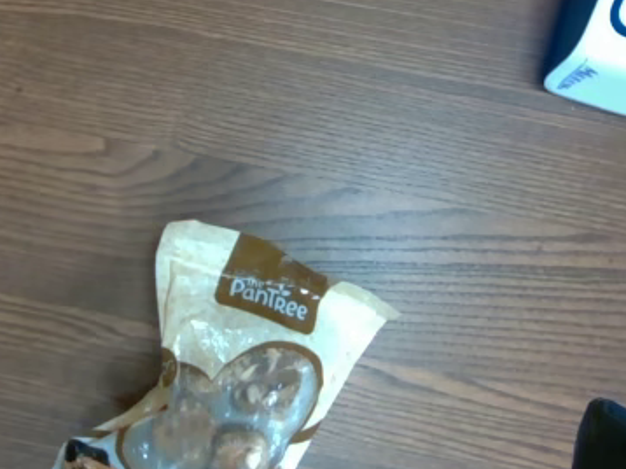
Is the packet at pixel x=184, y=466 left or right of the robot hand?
My answer: left.
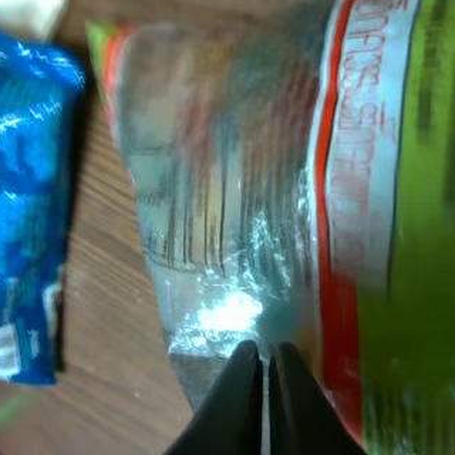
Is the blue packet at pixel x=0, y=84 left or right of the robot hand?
My answer: left.
